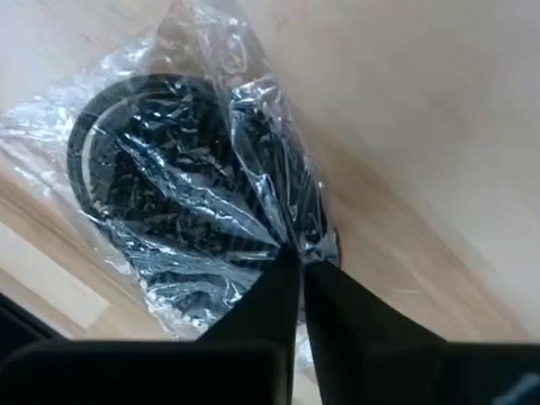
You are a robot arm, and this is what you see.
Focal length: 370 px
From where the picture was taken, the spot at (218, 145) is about 10.0 centimetres away.
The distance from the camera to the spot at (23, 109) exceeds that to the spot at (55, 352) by 8.2 centimetres.
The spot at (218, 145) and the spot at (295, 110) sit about 2.3 centimetres from each other.
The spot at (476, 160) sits 8.7 centimetres from the camera.
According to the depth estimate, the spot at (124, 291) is 15.4 centimetres from the camera.
